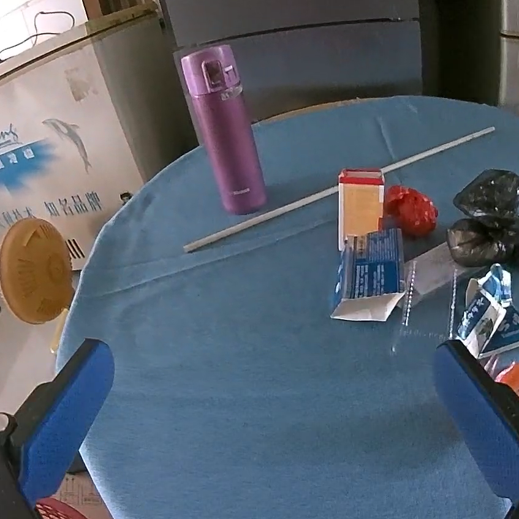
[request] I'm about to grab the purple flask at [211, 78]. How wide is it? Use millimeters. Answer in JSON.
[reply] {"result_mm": 60}
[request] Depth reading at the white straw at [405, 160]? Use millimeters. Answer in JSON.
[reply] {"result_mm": 540}
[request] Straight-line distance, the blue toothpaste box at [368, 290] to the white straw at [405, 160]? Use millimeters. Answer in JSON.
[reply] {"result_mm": 294}
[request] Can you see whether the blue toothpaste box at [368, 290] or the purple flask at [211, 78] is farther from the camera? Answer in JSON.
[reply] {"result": "purple flask"}
